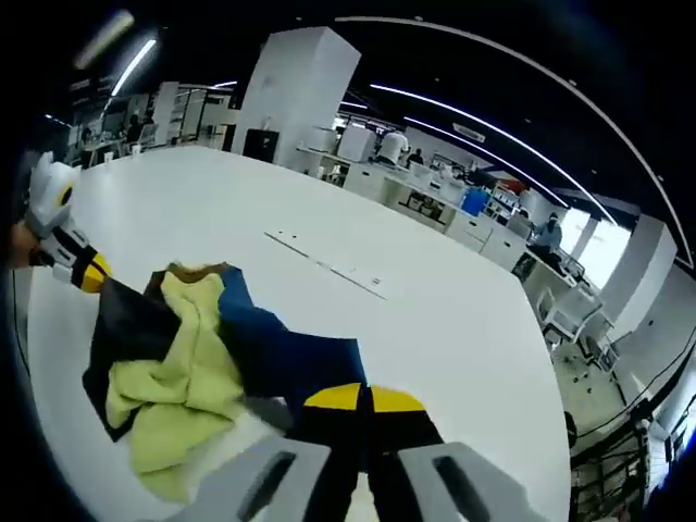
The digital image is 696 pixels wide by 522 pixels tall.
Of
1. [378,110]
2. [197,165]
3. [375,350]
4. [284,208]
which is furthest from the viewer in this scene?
[378,110]

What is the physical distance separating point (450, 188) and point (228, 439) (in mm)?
2391

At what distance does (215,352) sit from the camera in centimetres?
16.9

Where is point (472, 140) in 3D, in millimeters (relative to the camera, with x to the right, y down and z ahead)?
(3042, -3714, 4850)

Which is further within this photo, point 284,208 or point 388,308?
point 284,208

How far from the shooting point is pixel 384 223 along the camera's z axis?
0.743 m

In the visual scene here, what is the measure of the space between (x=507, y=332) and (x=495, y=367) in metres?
0.149

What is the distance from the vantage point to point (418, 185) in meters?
2.074

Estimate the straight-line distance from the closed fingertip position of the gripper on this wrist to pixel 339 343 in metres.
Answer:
0.030

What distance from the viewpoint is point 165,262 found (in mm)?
275

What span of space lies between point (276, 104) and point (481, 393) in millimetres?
3097

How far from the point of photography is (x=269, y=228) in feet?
1.544

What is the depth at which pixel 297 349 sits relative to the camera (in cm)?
15.4

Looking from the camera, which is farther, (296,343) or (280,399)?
(280,399)

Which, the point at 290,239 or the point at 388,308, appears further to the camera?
the point at 290,239

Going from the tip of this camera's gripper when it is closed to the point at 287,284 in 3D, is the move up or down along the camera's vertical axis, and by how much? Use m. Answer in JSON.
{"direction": "up", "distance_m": 0.046}

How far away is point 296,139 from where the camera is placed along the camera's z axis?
2391mm

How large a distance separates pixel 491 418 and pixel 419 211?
4712mm

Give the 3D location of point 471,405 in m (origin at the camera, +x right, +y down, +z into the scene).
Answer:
(0.152, 0.174, 0.252)

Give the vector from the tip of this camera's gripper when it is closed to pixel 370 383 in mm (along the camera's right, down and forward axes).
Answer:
(1, 67, 119)

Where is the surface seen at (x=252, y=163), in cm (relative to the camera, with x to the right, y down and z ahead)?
(-55.4, -59.3, 98.8)

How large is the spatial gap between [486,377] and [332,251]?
1.240 feet

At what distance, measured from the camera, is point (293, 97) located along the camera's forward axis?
195.6 cm

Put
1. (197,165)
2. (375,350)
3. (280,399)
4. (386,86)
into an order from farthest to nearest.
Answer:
(386,86) > (197,165) > (375,350) > (280,399)

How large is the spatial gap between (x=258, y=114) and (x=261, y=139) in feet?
1.631

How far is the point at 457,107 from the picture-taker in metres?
3.392

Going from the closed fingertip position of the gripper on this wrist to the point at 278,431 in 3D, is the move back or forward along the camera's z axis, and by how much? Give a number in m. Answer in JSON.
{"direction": "forward", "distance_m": 0.037}
